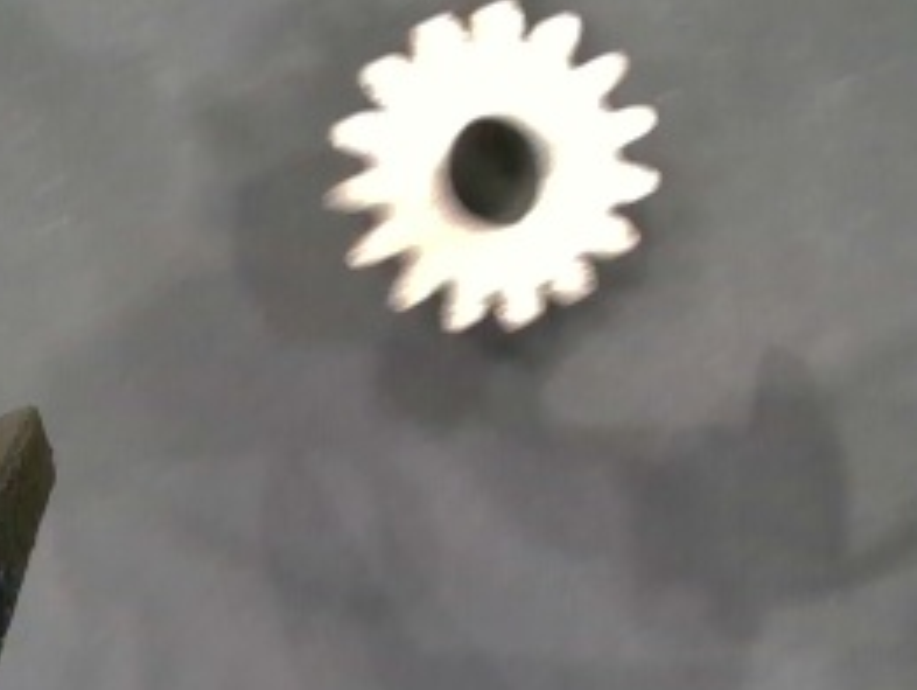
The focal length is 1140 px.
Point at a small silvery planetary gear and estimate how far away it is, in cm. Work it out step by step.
Position in the image: (502, 180)
Edge pixels: (420, 25), (558, 300)
Span in the image = √((558 - 420)² + (300 - 25)²) = 308 px
True span ≈ 4.1 cm
Depth = focal length · true span / span in the image = 1140 · 4.1 / 308 = 15.2 cm
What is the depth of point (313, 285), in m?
0.181
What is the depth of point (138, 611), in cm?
19.8
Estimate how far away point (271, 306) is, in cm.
18.2
